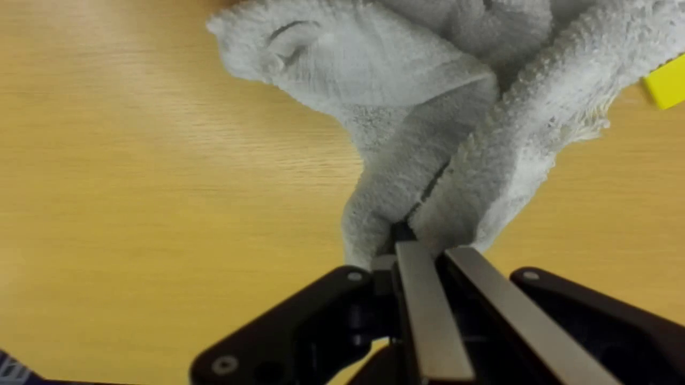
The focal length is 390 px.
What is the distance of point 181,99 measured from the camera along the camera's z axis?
296 millimetres

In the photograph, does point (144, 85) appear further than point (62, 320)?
No

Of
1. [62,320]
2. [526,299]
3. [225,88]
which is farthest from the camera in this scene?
[62,320]

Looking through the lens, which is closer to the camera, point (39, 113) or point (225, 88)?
point (225, 88)

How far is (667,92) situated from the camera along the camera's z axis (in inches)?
9.87

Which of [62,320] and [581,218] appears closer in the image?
[581,218]

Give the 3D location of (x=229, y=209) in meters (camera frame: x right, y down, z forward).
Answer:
(-0.109, 0.015, 0.373)

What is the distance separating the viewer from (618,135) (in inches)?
11.17

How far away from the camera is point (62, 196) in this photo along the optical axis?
38.4 centimetres

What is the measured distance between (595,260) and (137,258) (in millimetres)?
479

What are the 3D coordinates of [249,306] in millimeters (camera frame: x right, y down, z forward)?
(-118, 140, 490)

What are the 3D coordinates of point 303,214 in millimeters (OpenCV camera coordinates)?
(-38, 18, 367)

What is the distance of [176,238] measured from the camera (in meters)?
0.410

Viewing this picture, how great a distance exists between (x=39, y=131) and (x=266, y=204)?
7.79 inches

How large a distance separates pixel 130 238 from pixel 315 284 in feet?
1.242

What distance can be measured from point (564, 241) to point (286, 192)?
26.0cm

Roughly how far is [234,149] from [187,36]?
0.093 meters

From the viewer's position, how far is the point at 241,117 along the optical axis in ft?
0.988

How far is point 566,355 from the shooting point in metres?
0.078

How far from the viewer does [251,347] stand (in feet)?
0.282

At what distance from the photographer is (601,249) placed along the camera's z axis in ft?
1.199

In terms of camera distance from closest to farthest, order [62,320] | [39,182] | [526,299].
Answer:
[526,299] < [39,182] < [62,320]

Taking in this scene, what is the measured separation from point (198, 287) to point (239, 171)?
207 millimetres
